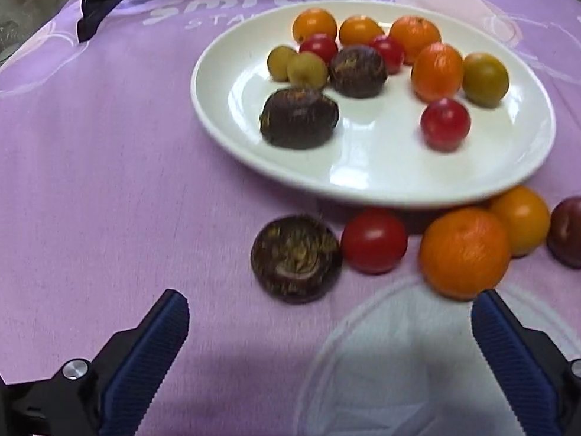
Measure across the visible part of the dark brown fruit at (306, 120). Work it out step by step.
Real size ≈ 4.6 cm
Endpoints: (260, 113), (336, 125)
Apparent size = √((336 − 260)² + (125 − 113)²) = 77 px
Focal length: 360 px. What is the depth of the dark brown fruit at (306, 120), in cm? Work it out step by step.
Depth = focal length × real size / apparent size = 360 × 4.6 / 77 = 21.5 cm
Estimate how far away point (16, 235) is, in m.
0.172
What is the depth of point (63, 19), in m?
0.372
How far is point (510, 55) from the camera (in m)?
0.267
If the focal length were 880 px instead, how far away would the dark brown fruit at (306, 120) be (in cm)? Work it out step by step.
Depth = focal length × real size / apparent size = 880 × 4.6 / 77 = 52.6 cm
